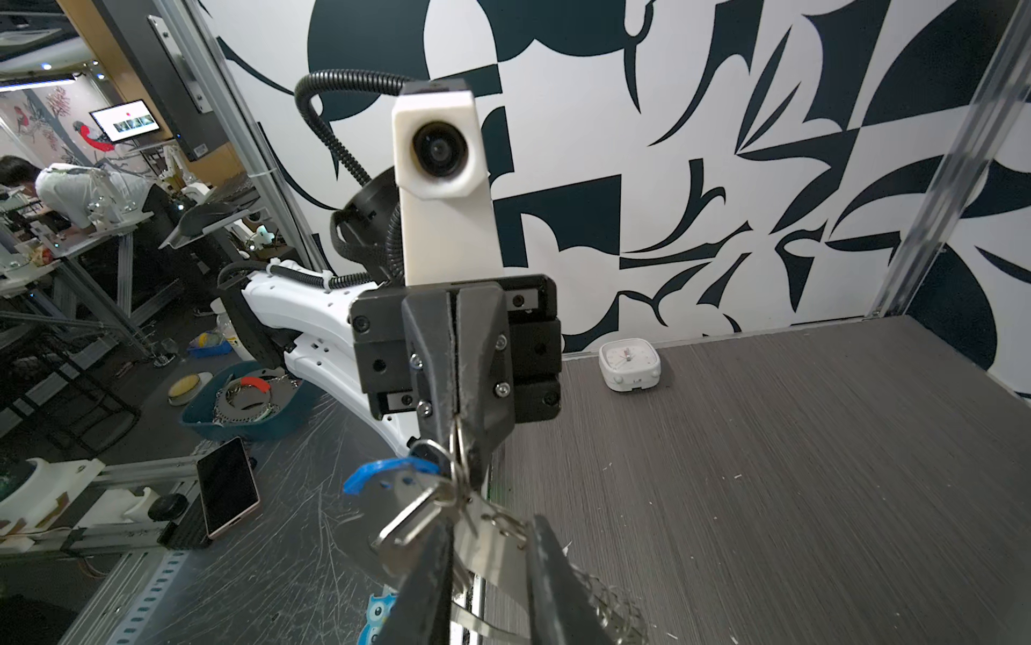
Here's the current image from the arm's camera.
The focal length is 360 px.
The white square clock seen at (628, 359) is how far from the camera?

Roughly 24.0 inches.

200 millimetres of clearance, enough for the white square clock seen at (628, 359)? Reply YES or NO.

YES.

